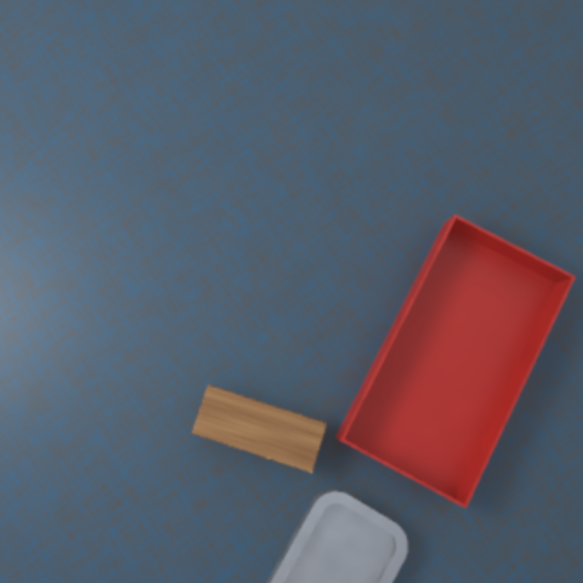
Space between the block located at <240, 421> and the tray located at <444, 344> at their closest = 1.1cm
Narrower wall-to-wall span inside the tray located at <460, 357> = 8.5cm
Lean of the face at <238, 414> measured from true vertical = 90 deg
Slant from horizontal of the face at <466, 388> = 0 deg
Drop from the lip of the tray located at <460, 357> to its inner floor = 2.5cm
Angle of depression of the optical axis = 82 deg
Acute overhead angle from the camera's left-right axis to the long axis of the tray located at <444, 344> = 62 deg
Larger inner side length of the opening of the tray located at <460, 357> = 16.3cm
